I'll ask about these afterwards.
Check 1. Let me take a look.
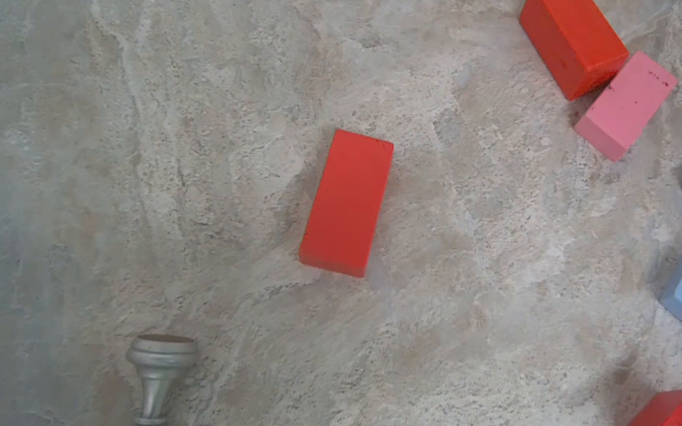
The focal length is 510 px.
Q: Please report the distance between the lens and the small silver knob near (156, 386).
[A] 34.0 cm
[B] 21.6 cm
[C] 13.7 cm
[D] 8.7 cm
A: B
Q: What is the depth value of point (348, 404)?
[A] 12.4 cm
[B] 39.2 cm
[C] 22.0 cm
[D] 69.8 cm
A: C
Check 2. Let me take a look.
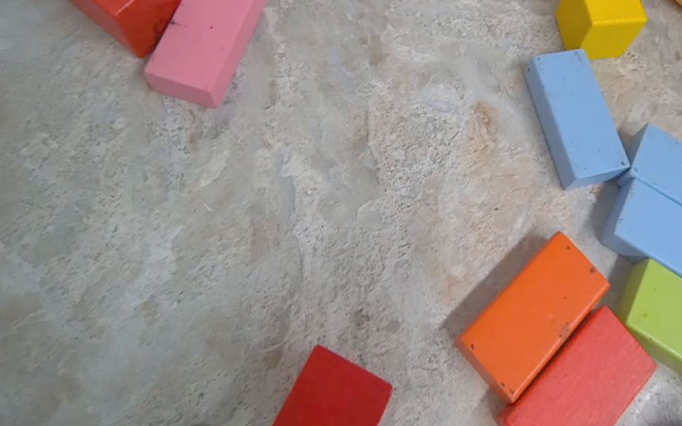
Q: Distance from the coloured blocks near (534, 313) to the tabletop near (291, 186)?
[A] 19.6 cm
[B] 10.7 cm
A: B
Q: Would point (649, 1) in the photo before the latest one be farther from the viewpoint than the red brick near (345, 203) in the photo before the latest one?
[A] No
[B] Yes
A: B
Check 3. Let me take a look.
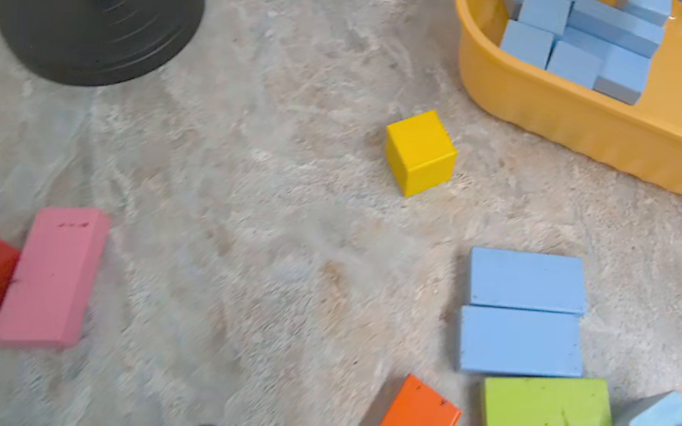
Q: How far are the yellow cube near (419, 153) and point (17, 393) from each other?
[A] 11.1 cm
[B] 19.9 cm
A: B
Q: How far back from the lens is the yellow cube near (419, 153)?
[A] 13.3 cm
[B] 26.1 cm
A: B
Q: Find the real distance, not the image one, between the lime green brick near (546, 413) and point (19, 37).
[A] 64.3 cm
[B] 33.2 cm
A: B
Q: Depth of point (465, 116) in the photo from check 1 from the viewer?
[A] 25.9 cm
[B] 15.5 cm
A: A
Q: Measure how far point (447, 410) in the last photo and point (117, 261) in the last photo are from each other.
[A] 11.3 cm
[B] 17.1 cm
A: B
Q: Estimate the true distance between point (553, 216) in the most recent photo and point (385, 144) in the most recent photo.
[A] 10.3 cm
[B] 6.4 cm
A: A
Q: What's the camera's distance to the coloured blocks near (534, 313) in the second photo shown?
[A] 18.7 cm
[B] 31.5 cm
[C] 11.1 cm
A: A
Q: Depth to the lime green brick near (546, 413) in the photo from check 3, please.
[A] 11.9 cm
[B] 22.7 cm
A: B
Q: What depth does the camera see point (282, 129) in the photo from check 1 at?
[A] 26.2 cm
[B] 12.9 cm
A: A
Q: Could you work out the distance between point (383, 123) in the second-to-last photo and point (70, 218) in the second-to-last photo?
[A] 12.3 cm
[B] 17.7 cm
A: A
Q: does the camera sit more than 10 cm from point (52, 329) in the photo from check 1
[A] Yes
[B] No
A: A
